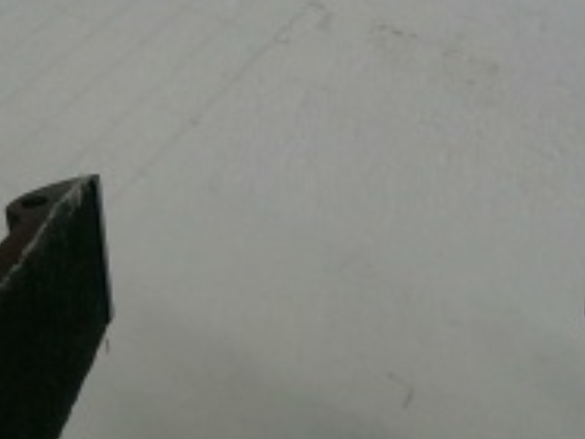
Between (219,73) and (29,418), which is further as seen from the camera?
(219,73)

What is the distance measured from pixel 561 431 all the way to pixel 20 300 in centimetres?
11.7

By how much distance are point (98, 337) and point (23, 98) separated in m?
0.143

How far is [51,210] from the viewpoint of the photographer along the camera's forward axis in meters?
0.087

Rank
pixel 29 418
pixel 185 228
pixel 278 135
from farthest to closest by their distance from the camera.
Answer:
pixel 278 135
pixel 185 228
pixel 29 418

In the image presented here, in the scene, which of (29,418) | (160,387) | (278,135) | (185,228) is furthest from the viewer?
(278,135)

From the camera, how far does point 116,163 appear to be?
0.196 m

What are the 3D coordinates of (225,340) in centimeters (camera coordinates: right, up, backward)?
(-1.6, -2.8, -15.9)

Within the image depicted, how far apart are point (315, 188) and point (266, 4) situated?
0.295 ft

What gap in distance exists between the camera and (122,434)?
147 millimetres

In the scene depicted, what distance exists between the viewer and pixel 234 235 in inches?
7.04

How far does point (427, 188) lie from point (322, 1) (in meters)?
0.095

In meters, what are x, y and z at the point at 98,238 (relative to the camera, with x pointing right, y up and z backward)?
(-0.029, -0.003, -0.100)

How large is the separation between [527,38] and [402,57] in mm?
43

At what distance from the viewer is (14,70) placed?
225 millimetres

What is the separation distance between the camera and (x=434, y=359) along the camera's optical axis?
0.155 meters

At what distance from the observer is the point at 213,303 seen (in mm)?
166

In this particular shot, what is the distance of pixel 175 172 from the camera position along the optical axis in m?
0.193

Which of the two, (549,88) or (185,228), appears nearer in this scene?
(185,228)

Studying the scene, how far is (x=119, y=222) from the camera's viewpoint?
0.182 m

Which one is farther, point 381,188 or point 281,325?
point 381,188

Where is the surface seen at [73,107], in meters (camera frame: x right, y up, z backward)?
(-0.070, 0.036, -0.212)

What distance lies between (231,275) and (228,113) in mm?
60
